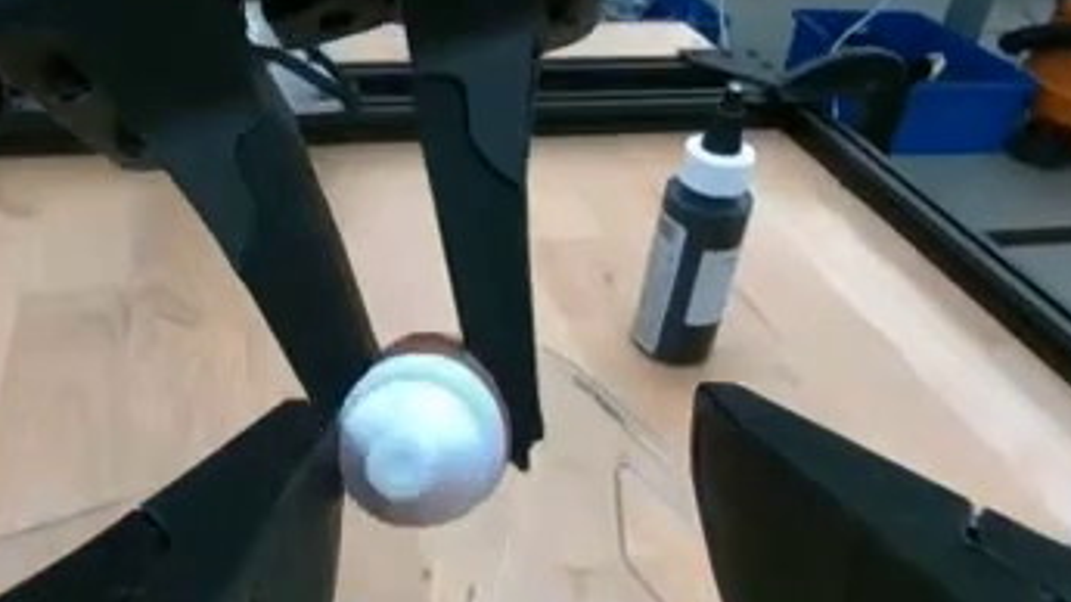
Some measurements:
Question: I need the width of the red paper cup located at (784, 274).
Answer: No red paper cup in this image

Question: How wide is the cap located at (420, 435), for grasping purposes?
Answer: 20 millimeters

